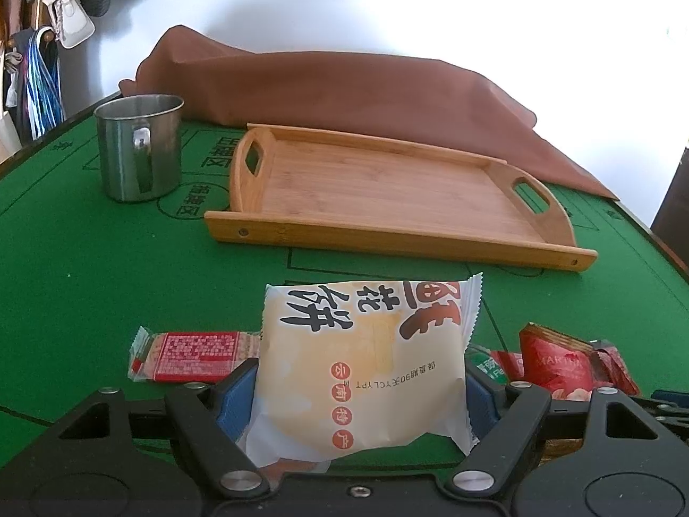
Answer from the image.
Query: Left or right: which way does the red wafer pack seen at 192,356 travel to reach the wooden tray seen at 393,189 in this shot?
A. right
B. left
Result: A. right
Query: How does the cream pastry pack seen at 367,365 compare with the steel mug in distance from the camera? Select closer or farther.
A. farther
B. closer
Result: B. closer
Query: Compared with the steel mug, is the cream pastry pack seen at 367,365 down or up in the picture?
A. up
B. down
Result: B. down
